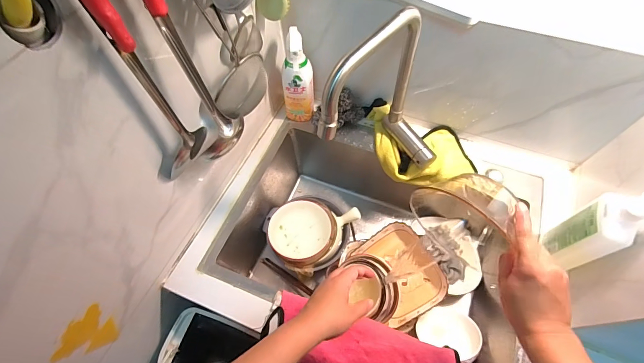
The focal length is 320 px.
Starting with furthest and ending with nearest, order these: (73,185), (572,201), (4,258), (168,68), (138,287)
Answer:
1. (572,201)
2. (138,287)
3. (168,68)
4. (73,185)
5. (4,258)

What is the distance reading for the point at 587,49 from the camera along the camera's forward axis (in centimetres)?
49.1

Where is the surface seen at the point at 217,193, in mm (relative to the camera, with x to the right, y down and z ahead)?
(-221, 26, 675)

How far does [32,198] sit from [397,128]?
2.031 feet

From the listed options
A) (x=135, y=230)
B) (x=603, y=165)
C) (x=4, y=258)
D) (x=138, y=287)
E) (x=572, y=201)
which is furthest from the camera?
(x=572, y=201)

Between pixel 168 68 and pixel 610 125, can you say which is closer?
pixel 168 68

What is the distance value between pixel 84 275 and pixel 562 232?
742 mm

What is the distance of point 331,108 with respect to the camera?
0.450 metres

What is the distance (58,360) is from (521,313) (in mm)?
588

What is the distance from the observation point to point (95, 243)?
1.366 feet

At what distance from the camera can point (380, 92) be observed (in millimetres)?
719

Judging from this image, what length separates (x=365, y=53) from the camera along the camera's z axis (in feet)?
1.392

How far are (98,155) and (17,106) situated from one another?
0.341ft

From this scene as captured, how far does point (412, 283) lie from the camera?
2.404ft

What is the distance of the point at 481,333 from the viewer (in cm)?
66.4

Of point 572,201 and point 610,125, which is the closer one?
point 610,125

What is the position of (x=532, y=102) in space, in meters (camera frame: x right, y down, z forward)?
(0.408, -0.153, 0.616)

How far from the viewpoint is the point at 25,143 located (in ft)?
0.982

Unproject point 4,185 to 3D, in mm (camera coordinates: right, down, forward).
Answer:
(-292, 3, 293)

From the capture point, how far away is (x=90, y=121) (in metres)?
0.357

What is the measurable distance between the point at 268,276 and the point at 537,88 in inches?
28.15

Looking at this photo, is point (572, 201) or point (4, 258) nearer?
point (4, 258)

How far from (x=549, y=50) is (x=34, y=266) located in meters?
0.770
